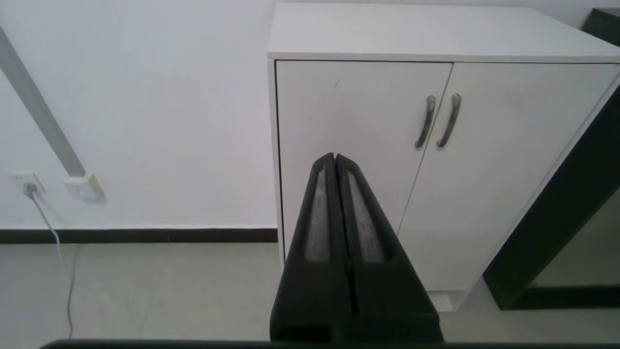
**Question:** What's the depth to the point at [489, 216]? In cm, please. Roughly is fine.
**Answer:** It's roughly 62 centimeters from the lens.

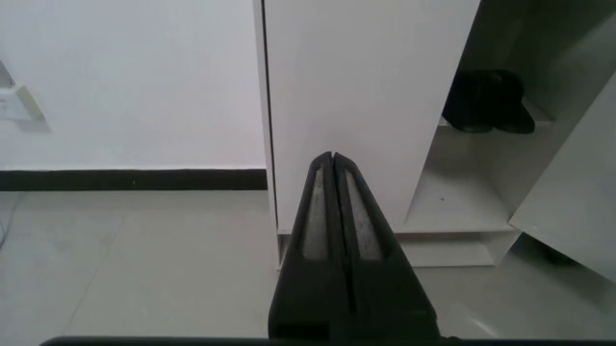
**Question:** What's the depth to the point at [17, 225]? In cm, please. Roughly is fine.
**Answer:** It's roughly 76 centimeters from the lens.

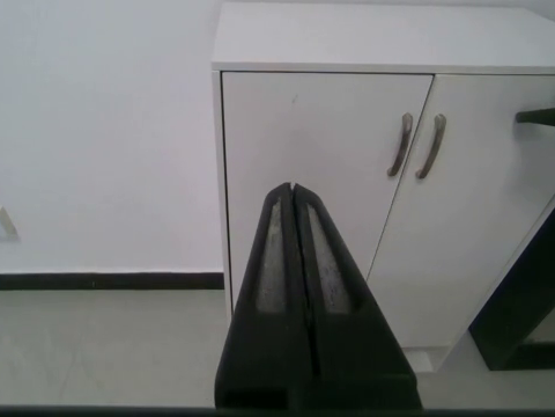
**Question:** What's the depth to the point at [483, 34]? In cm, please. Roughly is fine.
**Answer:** It's roughly 51 centimeters from the lens.

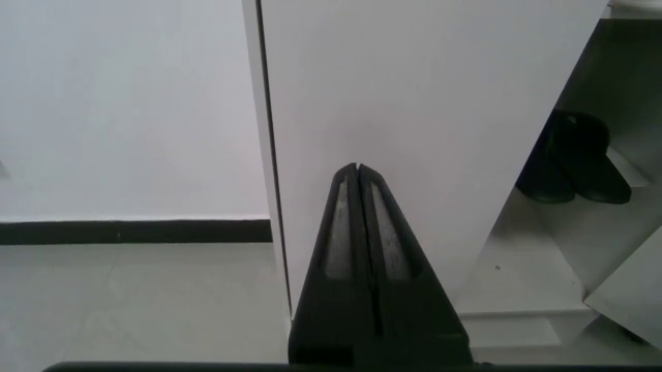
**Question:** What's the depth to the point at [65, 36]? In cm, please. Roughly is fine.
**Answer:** It's roughly 47 centimeters from the lens.

